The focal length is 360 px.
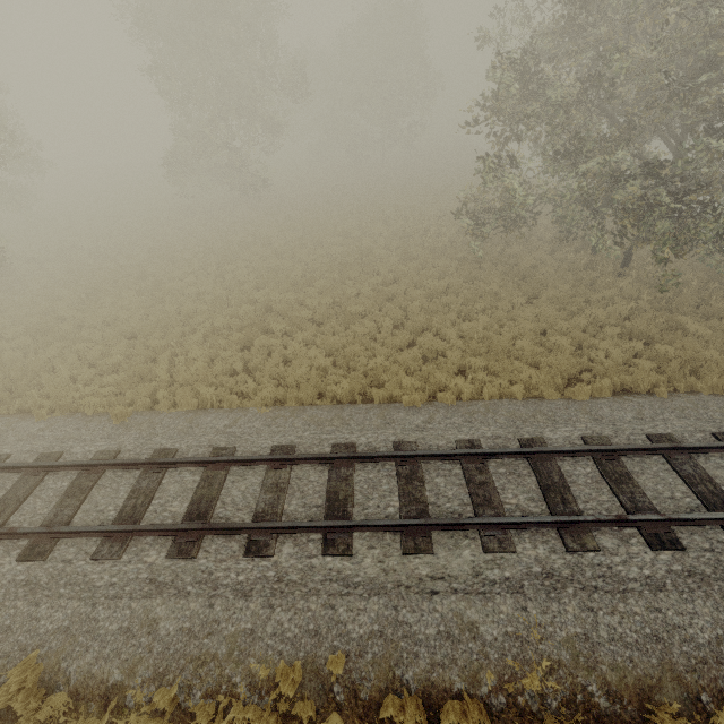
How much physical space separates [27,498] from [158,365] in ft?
16.4

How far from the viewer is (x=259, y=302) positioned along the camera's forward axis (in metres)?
15.7

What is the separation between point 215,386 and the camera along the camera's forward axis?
1126cm

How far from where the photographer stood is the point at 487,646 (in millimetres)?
5293

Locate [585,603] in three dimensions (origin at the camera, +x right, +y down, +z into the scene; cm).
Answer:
(349, 377, 565)

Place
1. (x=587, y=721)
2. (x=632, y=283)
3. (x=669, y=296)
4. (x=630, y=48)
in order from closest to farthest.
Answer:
(x=587, y=721), (x=630, y=48), (x=669, y=296), (x=632, y=283)

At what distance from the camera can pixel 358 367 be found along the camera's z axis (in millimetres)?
11305

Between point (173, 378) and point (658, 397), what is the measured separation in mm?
14003

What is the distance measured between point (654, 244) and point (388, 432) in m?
9.95

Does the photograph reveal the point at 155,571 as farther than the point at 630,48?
No

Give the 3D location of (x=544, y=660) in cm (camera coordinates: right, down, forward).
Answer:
(254, 415, 504)

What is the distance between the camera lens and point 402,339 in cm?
1218

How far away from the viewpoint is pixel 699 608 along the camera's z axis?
217 inches

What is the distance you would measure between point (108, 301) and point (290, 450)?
524 inches

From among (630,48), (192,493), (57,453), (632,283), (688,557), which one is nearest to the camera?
(688,557)

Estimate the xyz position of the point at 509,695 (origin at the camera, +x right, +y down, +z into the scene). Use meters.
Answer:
(2.05, 4.63, 5.03)

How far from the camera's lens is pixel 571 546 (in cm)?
614

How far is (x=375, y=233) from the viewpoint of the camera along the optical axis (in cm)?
2169

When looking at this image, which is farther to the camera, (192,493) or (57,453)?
(57,453)

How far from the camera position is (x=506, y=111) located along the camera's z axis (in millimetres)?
12617

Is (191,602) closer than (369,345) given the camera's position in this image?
Yes

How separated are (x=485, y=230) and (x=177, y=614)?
16448 mm

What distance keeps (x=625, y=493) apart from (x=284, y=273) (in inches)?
583
